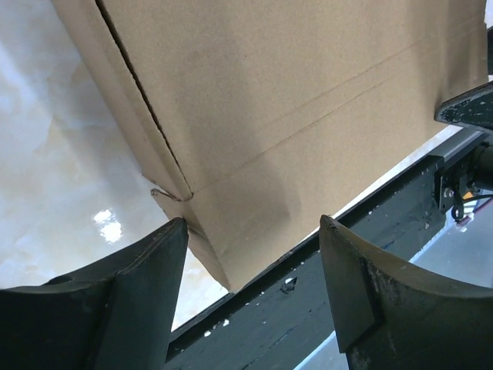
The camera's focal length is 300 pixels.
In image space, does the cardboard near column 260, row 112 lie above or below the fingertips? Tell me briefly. The cardboard near column 260, row 112 appears above the fingertips in the 2D image.
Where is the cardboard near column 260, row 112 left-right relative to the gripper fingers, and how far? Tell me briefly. Just about 0.003 m to the right.
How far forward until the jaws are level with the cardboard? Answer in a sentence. I'd say 0.028 m.
